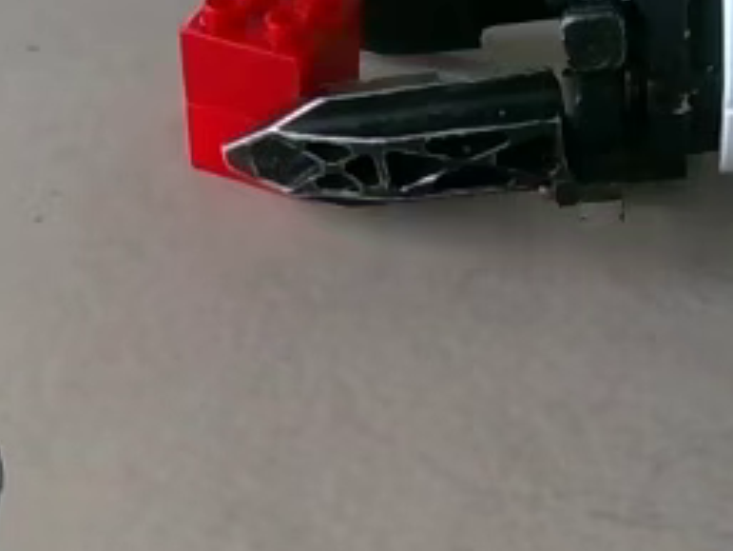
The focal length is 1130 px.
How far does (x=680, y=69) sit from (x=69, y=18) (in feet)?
0.605

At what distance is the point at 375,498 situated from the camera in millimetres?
206

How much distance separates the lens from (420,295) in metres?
0.243

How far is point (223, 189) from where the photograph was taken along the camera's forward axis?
0.889 feet

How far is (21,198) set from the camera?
272 mm

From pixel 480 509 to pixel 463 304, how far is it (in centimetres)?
5.1

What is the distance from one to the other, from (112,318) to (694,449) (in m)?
0.122

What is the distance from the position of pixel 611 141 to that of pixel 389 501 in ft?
0.284

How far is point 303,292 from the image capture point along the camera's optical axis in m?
0.245

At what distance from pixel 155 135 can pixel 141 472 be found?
10.7 cm

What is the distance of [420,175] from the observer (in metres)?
0.249

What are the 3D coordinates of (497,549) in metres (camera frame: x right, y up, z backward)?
(0.023, -0.049, -0.198)

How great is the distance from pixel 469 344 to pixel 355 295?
0.028 metres

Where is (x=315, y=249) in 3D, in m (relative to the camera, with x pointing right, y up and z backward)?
(-0.012, 0.005, -0.254)

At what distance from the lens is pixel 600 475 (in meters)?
0.210

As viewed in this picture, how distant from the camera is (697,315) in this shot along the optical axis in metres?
0.236

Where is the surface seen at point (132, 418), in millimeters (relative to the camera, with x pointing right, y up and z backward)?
(-47, -28, -220)

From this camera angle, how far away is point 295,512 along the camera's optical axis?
204mm
